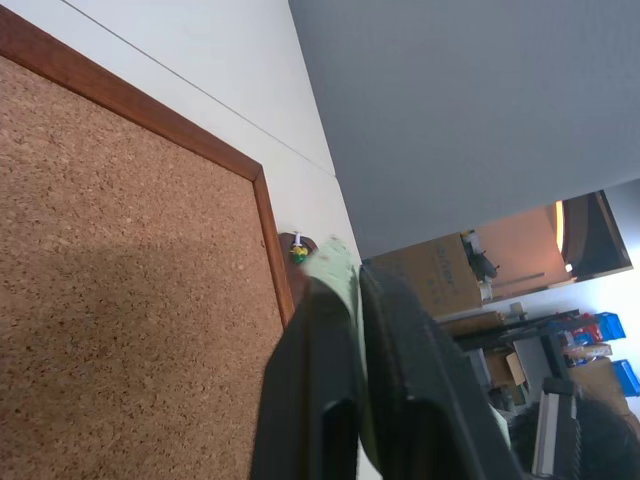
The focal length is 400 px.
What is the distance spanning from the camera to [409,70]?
67.1cm

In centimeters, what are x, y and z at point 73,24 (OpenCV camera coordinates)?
(-10.9, -9.8, 17.2)

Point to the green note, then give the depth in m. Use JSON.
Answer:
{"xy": [339, 292], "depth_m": 0.078}

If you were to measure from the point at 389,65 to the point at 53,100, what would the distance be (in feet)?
2.069

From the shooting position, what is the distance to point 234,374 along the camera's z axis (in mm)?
185

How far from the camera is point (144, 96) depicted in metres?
0.181

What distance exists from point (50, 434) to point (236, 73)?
0.984ft

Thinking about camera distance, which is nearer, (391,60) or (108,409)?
(108,409)

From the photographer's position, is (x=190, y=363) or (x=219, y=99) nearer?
(x=190, y=363)

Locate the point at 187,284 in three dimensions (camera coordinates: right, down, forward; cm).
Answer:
(-5.8, 1.8, 17.3)

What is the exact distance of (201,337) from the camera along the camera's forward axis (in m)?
0.171

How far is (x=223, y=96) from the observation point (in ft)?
0.968

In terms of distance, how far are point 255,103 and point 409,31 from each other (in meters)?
0.416

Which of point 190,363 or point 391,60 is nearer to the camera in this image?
point 190,363

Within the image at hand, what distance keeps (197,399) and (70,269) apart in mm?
71

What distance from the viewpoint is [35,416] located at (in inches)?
3.99

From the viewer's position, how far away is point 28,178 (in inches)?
4.69

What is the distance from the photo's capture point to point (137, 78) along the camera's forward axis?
0.203 m
